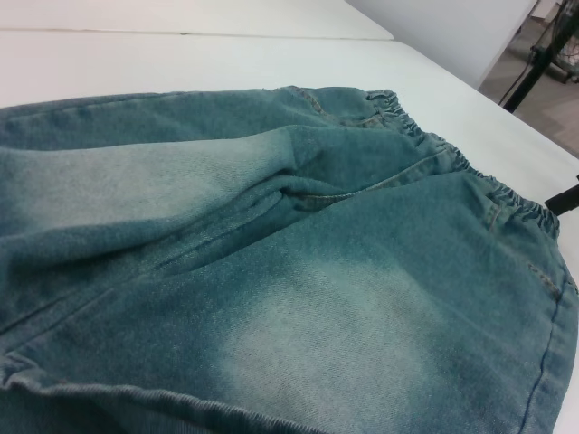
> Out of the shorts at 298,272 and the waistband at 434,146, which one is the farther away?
the waistband
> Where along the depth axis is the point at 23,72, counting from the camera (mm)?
384 millimeters
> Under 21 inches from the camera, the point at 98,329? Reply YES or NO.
YES
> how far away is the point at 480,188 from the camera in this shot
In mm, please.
503 millimeters
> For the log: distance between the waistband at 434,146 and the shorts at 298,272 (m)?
0.251 meters
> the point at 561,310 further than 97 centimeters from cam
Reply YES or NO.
NO
